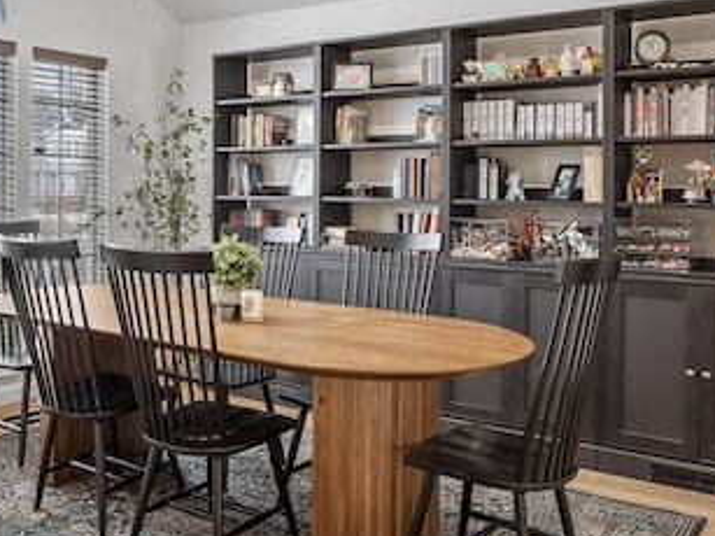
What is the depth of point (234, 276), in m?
3.150
